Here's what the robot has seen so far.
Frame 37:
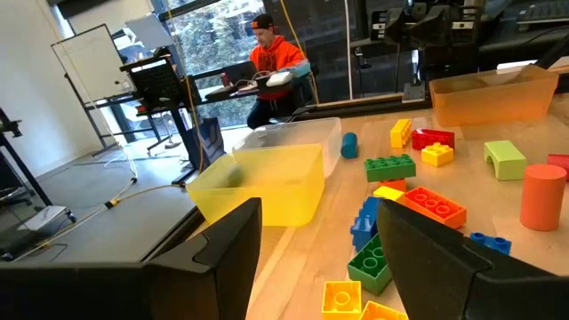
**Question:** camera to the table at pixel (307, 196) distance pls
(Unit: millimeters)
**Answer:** Its depth is about 368 mm.

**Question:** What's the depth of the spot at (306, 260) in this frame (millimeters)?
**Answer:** Its depth is about 320 mm.

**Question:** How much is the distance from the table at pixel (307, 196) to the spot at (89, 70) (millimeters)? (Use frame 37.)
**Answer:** About 4266 mm, straight-line.

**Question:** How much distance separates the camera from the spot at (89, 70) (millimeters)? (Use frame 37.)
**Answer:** The camera is 3593 mm from the spot at (89, 70).

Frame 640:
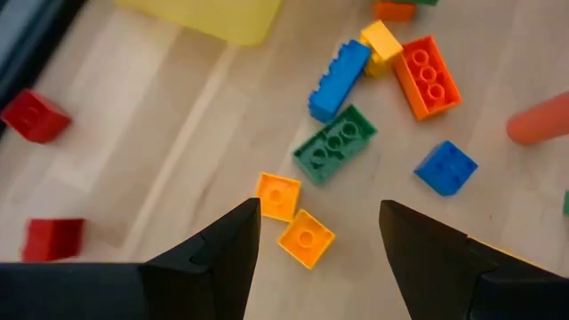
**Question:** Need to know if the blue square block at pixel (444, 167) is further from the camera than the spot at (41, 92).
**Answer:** No

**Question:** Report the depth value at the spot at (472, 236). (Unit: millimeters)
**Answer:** Its depth is about 232 mm.

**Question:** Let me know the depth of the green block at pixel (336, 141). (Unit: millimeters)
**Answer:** 231 mm, roughly.

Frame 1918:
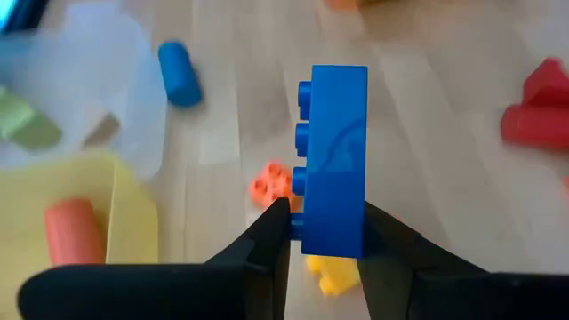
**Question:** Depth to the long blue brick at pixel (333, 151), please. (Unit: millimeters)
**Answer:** The long blue brick at pixel (333, 151) sits about 95 mm away.

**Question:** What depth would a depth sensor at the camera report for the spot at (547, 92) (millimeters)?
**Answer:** About 222 mm from the camera.

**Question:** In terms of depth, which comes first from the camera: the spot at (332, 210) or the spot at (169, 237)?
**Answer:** I'd say the spot at (332, 210).

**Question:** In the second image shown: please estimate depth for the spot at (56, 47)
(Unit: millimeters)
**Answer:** 271 mm from the camera.

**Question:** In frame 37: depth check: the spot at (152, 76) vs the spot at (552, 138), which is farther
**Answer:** The spot at (152, 76) lies farther out.

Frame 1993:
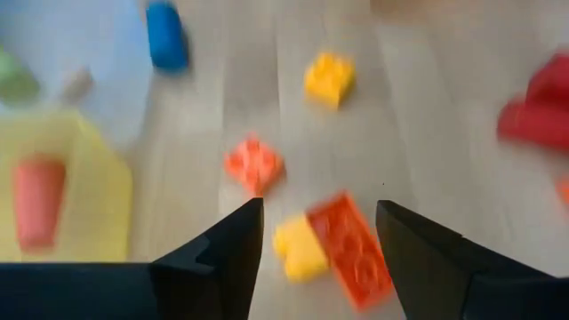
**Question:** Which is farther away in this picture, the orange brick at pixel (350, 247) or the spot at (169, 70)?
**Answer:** I think the spot at (169, 70).

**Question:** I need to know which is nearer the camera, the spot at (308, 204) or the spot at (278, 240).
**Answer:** Going with the spot at (278, 240).

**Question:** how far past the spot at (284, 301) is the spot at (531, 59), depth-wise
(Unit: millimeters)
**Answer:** by 61 mm

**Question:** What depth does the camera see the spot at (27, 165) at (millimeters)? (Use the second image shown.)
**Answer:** The spot at (27, 165) sits about 252 mm away.

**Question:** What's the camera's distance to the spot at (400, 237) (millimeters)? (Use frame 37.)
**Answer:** Maybe 87 mm.

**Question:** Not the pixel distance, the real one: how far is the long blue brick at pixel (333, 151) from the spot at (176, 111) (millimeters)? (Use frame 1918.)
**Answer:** Best guess: 220 mm.

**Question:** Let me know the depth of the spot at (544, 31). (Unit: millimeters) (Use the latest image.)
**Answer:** I'd say 254 mm.

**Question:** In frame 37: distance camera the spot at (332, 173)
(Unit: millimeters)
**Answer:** Depth: 490 mm.

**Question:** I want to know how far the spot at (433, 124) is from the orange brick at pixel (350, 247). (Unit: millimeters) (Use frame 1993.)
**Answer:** Best guess: 122 mm.

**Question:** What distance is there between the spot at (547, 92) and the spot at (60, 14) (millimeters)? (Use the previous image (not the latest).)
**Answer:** roughly 527 mm

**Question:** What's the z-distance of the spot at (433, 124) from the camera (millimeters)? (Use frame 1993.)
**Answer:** Estimated at 225 mm.

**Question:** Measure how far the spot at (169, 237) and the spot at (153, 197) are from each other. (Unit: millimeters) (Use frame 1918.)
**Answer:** About 38 mm.

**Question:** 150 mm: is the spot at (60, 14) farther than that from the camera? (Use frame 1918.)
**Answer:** Yes

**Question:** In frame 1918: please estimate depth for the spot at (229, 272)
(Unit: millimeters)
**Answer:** Roughly 36 mm.

